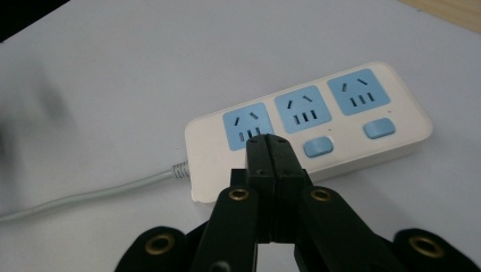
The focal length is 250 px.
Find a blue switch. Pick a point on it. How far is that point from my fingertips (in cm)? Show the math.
Where the fingertips would meet: at (259, 150), depth ≈ 11.2 cm
Blue switch: at (379, 127), depth ≈ 16.3 cm
Forward = object depth − fingertip depth = 16.3 − 11.2 = 5.1 cm
Right of the fingertips ≈ 8.4 cm
Down from the fingertips ≈ -1.2 cm
Distance = √(forward² + right² + down²) = √(5.1² + 8.4² + (-1.2)²) = 9.9 cm
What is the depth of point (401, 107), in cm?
16.8
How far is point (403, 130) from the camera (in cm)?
16.0
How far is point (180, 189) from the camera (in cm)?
20.7
